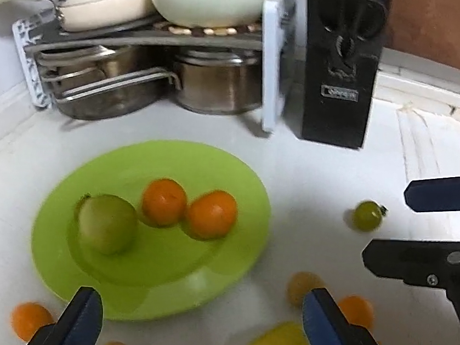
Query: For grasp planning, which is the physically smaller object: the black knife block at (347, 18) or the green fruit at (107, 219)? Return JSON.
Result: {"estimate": "green fruit"}
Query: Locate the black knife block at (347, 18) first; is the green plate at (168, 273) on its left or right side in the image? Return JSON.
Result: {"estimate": "left"}
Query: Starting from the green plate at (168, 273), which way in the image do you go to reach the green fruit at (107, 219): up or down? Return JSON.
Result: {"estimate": "up"}
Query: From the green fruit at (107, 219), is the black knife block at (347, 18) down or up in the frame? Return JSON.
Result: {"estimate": "up"}
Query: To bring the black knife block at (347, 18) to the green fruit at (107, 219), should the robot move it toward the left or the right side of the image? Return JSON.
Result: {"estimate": "left"}
